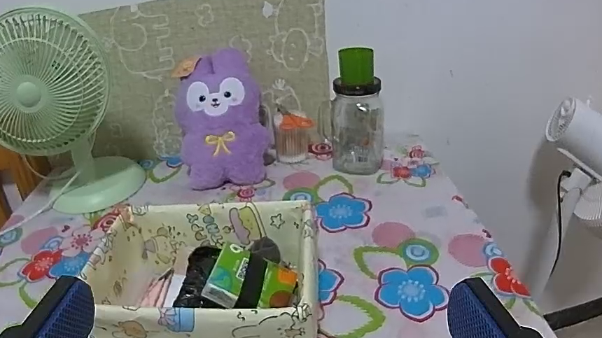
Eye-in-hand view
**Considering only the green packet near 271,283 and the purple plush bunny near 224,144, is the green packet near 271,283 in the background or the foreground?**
The foreground

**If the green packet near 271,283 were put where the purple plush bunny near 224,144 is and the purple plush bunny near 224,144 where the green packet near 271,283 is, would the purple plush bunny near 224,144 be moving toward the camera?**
Yes

